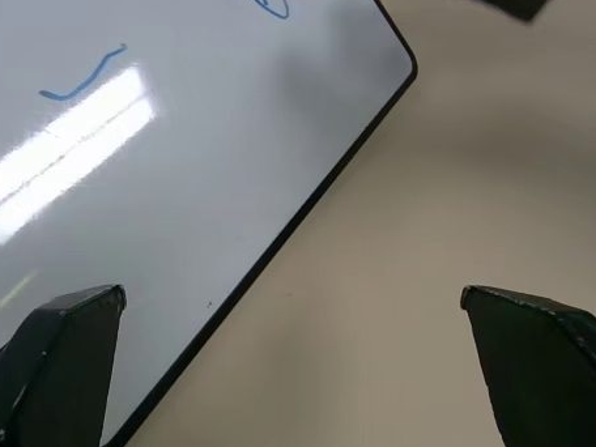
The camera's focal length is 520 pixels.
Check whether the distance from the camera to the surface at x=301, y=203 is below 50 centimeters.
Yep

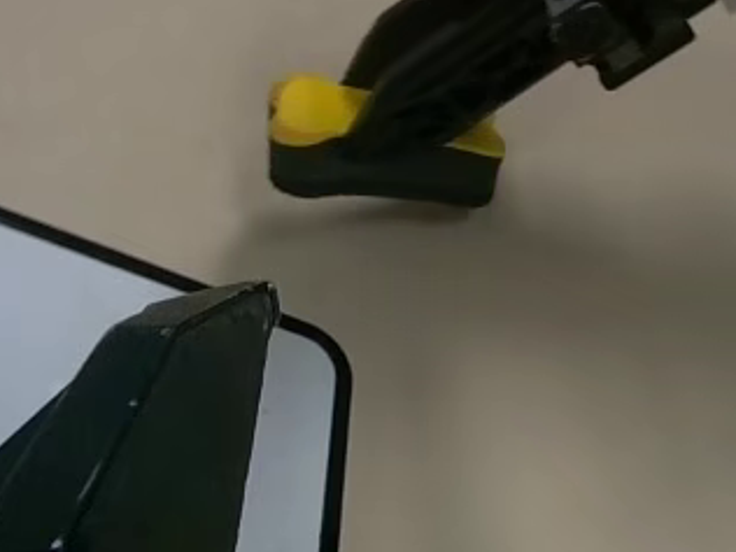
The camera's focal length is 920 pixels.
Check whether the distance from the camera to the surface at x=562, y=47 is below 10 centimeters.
Nope

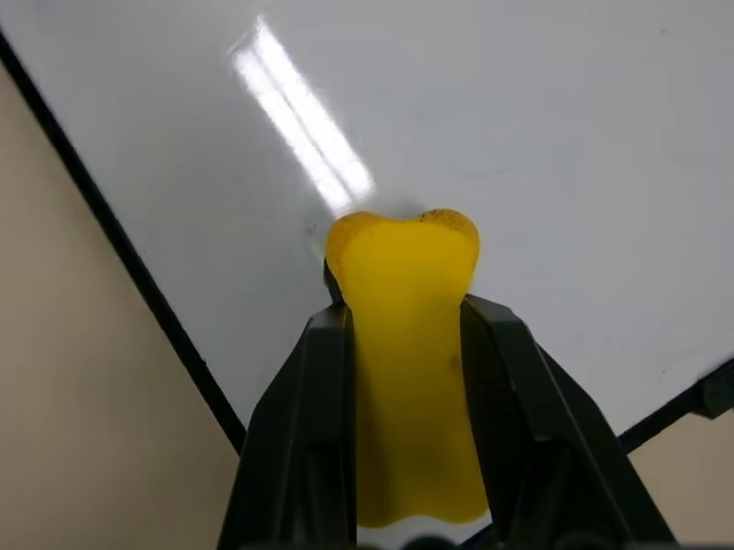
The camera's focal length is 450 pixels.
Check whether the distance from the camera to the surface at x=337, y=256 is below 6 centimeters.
Nope

